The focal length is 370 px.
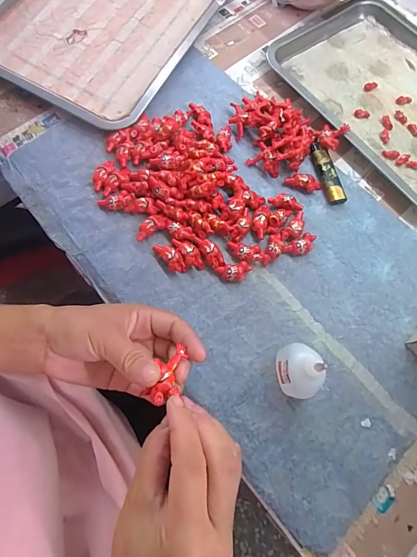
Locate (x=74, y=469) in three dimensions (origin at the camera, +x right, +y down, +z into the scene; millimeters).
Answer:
(-126, 175, 363)

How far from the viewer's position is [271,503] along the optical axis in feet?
1.123

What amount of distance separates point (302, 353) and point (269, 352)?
0.185ft

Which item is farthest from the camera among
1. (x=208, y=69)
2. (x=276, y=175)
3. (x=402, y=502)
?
(x=208, y=69)

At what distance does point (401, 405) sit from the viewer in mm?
366

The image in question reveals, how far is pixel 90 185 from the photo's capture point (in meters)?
0.407

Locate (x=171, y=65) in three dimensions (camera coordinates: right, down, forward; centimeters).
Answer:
(-4.8, -27.3, 43.9)

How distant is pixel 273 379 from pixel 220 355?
5.4 centimetres

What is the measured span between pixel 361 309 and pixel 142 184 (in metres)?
0.267

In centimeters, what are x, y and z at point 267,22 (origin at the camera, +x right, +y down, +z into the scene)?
(8.5, -37.1, 49.2)

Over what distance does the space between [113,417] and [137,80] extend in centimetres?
41.2

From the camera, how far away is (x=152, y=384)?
0.282m

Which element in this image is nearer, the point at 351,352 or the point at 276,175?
the point at 351,352

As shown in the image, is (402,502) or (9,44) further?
(9,44)

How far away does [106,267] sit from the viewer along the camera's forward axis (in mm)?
385

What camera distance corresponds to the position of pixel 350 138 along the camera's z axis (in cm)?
42.5

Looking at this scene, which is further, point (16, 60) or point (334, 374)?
point (16, 60)

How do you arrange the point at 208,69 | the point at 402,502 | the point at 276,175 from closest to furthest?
the point at 402,502 → the point at 276,175 → the point at 208,69

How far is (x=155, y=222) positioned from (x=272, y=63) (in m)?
0.270

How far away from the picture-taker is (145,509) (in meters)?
0.252

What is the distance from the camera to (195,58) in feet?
1.535

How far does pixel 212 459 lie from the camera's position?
241 mm

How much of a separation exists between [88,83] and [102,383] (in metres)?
0.365
